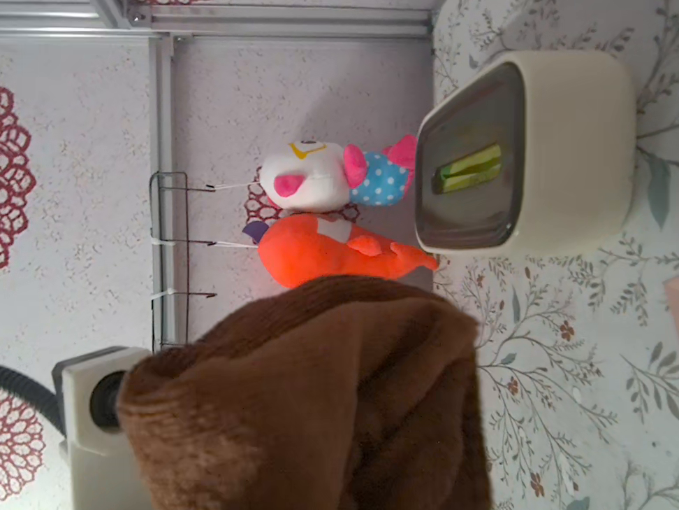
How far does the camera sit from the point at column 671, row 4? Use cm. 29.1cm
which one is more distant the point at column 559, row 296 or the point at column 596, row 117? The point at column 559, row 296
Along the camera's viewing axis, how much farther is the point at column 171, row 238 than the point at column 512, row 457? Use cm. 20.0cm
